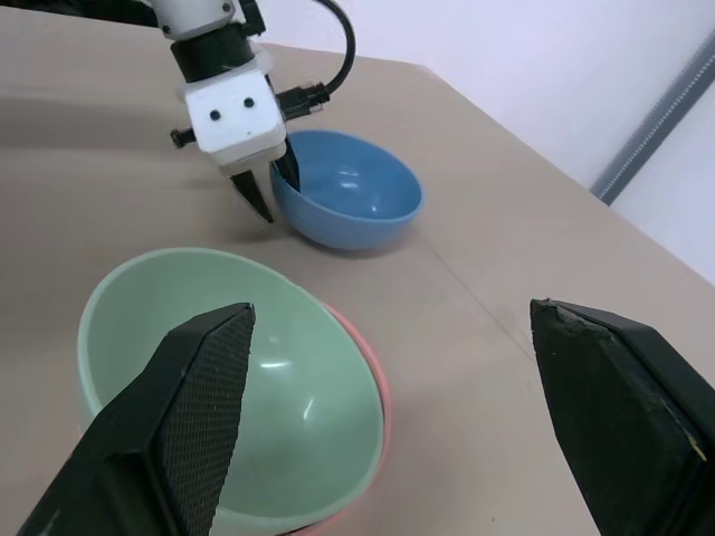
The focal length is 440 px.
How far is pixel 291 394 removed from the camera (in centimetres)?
24.5

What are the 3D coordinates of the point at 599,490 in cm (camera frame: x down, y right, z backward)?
(3.7, 4.1, -7.2)

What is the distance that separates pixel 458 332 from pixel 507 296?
91mm

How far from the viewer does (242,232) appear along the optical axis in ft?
1.145

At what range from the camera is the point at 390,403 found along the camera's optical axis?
0.277 m

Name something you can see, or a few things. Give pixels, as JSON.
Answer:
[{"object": "pink bowl", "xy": [387, 419]}]

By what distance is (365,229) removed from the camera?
1.084 feet

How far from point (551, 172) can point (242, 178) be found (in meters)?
0.628

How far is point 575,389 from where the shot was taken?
79 mm

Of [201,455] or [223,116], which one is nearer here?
[201,455]

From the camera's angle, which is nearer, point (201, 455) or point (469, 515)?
point (201, 455)

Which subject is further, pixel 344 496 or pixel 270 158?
pixel 270 158

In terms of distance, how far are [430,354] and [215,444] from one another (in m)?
0.266

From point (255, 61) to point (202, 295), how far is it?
0.144 metres

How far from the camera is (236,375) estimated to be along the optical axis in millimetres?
91

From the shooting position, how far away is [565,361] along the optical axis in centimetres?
8.3

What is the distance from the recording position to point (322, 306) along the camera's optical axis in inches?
9.91

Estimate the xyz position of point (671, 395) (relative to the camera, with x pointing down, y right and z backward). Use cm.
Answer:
(1.8, 4.5, -6.1)
